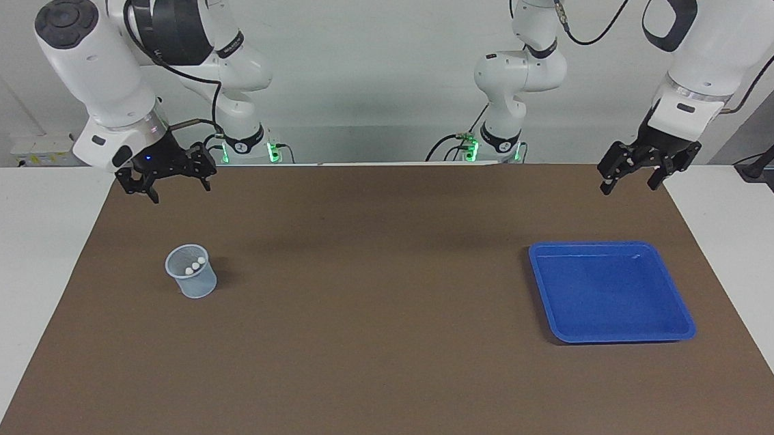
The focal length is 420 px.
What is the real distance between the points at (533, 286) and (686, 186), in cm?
63.5
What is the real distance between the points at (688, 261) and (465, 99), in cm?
108.7
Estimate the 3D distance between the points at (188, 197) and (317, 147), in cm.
93.2
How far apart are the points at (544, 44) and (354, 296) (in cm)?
79.1
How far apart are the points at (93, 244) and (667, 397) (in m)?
1.362
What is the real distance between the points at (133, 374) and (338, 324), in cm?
43.7
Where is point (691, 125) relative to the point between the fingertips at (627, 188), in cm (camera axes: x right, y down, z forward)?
-3.4, -5.5, -19.7
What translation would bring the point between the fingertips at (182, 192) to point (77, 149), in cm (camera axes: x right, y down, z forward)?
-4.8, -3.3, -20.0
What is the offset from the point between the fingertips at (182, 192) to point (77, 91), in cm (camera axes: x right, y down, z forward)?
-0.5, -9.0, -26.1
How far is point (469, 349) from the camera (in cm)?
92.1
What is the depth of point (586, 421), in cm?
83.3
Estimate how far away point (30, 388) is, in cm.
85.4
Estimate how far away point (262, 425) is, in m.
0.823
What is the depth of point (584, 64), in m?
1.703
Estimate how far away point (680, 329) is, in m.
0.940
